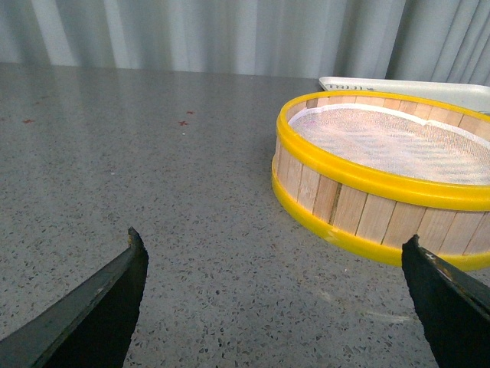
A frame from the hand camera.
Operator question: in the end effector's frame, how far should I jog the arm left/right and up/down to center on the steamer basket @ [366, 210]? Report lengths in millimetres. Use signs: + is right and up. [73, -45]
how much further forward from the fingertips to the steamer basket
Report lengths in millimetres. 92
